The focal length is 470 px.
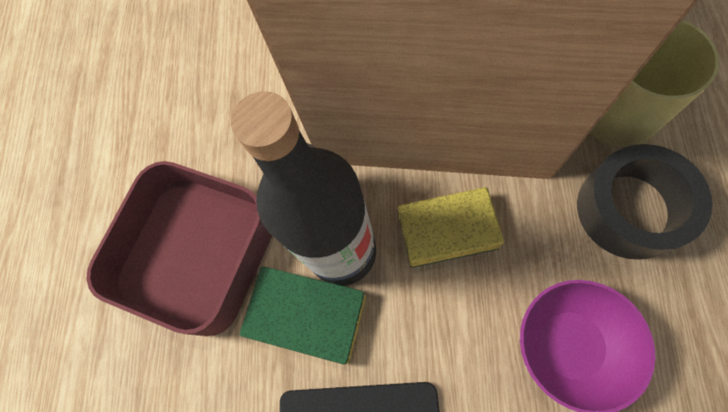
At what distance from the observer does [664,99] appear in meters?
0.43

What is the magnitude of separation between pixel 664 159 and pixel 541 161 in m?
0.12

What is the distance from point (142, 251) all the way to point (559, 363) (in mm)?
460

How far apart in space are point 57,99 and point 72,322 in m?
0.29

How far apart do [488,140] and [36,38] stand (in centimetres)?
62.4

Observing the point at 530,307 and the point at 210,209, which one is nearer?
the point at 530,307

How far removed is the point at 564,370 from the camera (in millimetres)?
452

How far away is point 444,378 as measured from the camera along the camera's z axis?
1.519 ft

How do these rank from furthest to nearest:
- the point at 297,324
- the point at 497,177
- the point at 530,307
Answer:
the point at 497,177
the point at 297,324
the point at 530,307

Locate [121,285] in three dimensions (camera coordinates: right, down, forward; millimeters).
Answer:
(-269, 88, 518)

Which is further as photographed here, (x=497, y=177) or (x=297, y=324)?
(x=497, y=177)

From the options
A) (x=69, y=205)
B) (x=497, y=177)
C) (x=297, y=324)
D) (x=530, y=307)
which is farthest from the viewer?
(x=69, y=205)

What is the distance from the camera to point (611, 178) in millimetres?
461

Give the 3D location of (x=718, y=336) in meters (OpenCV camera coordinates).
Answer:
(0.345, 0.127, 0.453)

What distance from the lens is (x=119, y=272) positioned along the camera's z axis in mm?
521

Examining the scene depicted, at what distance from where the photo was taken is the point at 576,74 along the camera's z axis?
0.33 meters

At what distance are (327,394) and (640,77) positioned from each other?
0.49 m

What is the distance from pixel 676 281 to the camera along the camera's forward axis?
0.47 meters

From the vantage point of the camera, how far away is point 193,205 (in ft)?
1.77

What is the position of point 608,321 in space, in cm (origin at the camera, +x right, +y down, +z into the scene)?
(23.8, 11.3, 45.5)

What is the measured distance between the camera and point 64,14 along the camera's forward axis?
2.128ft

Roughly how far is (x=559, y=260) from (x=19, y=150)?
0.66 m

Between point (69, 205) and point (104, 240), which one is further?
point (69, 205)
